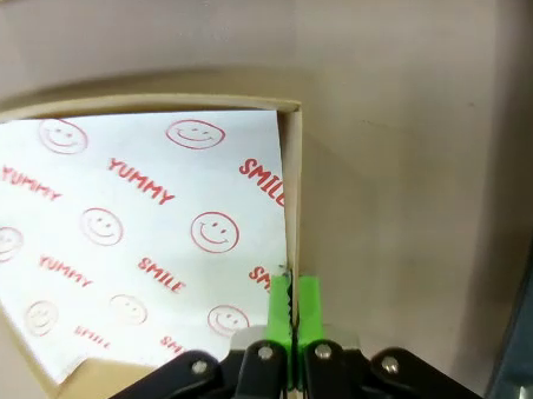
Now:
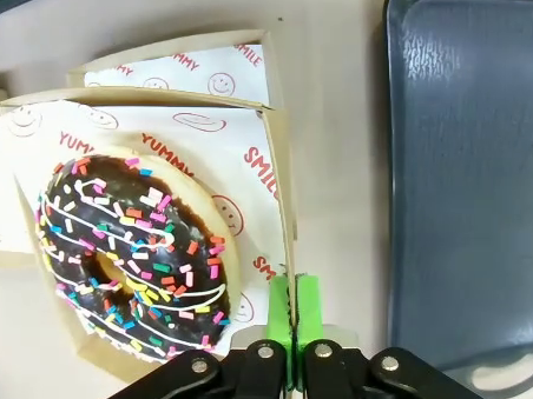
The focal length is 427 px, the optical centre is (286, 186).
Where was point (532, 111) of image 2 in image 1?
out of view
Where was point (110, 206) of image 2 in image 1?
out of view
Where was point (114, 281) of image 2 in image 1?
out of view
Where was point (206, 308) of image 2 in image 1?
out of view
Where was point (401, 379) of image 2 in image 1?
on the gripper
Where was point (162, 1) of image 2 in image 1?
out of view
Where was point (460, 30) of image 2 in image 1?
out of view
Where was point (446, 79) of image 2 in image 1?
out of view
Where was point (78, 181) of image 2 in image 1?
out of view
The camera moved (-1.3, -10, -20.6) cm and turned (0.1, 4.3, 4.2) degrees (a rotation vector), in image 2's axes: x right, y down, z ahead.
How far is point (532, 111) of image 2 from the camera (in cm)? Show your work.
In image 1: out of view, so can't triangulate
Estimated depth ≈ 28.5 cm
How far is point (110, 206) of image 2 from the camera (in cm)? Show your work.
In image 1: out of view, so can't triangulate
Estimated depth ≈ 14.2 cm
